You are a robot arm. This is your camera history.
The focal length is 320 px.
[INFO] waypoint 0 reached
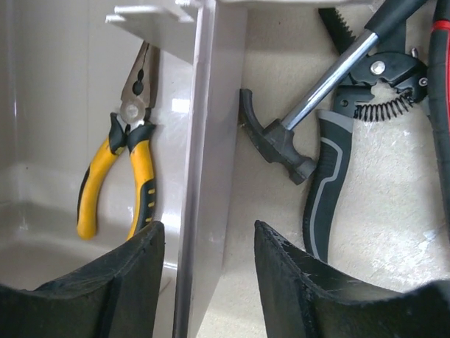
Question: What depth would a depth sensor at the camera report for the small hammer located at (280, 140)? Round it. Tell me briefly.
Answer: Maybe 19 cm.

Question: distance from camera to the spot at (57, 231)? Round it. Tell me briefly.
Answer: Somewhere near 25 cm.

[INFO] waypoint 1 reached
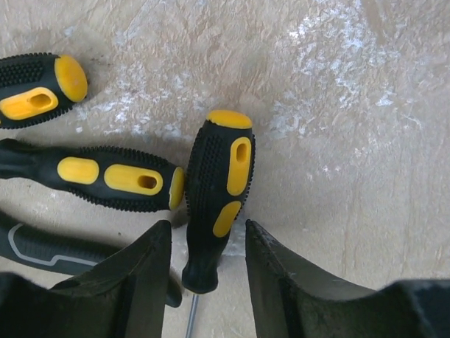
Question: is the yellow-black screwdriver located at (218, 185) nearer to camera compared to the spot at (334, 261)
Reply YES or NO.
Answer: YES

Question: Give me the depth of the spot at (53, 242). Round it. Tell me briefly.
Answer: It's roughly 15 cm from the lens.

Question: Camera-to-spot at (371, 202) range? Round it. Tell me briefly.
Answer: Maybe 15 cm.

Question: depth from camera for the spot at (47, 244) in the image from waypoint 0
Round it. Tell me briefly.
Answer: 25 cm from the camera.

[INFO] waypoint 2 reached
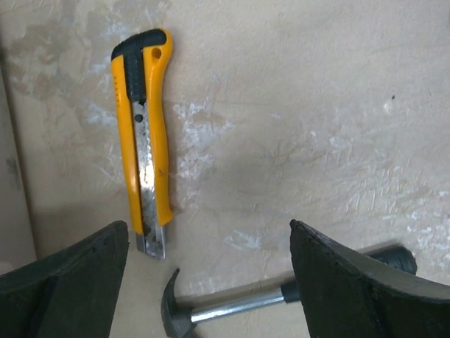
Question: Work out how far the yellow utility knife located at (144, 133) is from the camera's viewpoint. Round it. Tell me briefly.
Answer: The depth is 20 cm.

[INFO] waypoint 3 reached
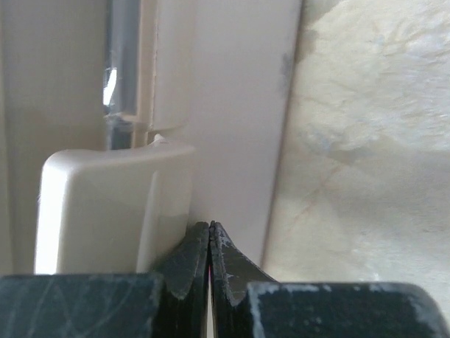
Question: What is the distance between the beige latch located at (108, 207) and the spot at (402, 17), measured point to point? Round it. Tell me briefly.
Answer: ~15 cm

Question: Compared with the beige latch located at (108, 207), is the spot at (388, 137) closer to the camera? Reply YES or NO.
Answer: NO

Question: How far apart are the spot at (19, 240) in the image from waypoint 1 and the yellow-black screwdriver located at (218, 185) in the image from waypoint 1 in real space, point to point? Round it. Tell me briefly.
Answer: Straight line: 10 cm.

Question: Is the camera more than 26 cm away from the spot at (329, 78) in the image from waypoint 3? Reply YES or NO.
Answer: NO

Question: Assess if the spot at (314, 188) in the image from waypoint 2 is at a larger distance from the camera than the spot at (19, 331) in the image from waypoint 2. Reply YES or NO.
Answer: YES

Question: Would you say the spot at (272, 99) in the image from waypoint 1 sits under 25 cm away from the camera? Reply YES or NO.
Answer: YES

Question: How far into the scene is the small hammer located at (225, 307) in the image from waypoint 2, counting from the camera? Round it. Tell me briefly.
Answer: Approximately 21 cm.

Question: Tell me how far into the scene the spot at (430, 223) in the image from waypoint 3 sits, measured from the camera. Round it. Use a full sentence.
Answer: The spot at (430, 223) in the image from waypoint 3 sits about 15 cm away.

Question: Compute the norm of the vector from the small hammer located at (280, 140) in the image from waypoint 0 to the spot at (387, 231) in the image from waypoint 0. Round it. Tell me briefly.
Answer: ~8 cm

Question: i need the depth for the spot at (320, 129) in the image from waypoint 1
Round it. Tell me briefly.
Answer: Close to 14 cm.

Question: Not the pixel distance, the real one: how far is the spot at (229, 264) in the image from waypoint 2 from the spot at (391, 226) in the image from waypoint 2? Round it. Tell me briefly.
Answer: Just about 11 cm.

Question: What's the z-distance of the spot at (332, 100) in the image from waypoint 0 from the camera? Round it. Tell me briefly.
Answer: 19 cm, roughly.

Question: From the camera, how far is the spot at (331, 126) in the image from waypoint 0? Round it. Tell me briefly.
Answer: About 18 cm from the camera.

